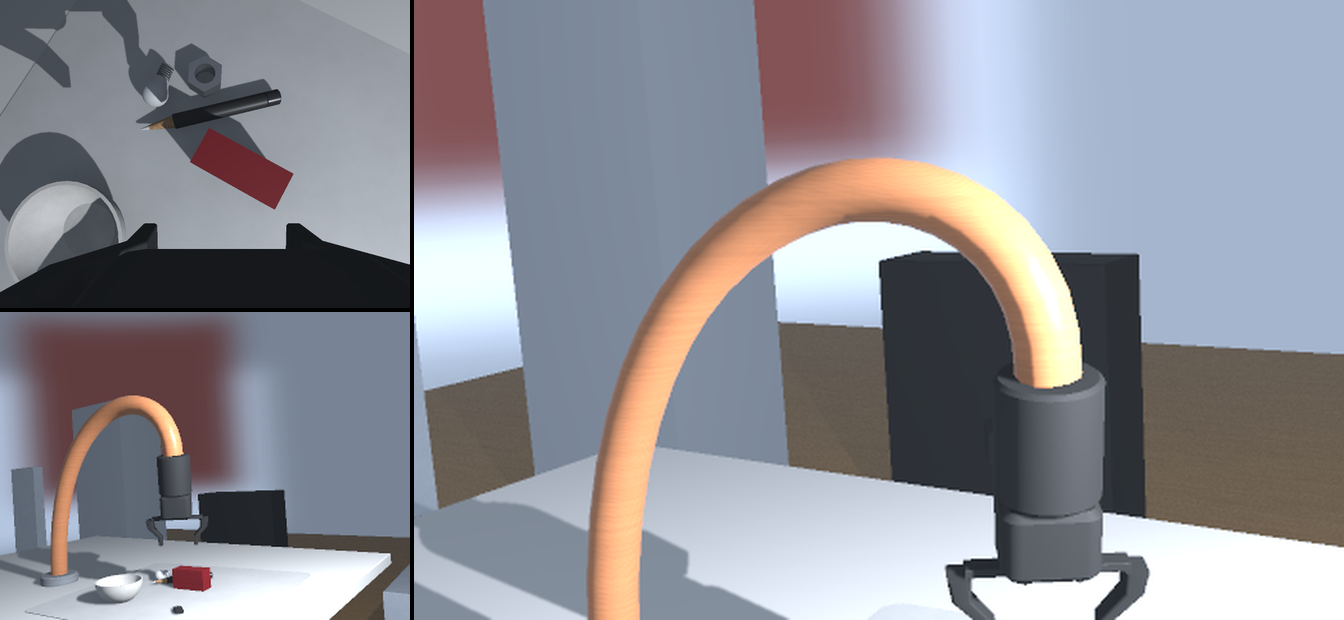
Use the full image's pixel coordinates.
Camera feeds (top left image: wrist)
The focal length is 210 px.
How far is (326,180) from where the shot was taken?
211 millimetres

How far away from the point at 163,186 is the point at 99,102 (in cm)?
11.2

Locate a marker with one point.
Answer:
(218, 110)

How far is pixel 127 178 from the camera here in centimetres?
21.7

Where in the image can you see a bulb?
[158, 87]

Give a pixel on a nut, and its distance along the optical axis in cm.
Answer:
(200, 68), 21.6 cm

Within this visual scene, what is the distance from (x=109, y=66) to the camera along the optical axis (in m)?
0.229

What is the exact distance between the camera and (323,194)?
0.687ft

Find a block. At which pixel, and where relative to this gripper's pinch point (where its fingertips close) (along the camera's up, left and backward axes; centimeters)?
(241, 168), offset (3.2, -2.1, -6.3)

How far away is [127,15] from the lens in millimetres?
235

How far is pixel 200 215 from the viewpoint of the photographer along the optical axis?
21.1 centimetres

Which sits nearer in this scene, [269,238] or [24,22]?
[269,238]

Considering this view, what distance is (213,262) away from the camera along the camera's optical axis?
3.8 centimetres

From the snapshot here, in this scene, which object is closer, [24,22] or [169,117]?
[169,117]

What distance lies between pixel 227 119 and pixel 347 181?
133 millimetres

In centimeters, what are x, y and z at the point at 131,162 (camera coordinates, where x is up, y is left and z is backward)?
(-0.9, 7.5, -21.8)

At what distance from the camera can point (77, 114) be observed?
0.739ft

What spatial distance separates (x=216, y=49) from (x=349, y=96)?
5.72 inches

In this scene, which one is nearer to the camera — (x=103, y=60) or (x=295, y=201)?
(x=295, y=201)

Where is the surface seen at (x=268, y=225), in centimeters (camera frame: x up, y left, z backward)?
(-6.9, -6.1, -20.8)

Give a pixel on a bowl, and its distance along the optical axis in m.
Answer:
(60, 226), 0.208 m

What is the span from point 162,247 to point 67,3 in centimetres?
28.6
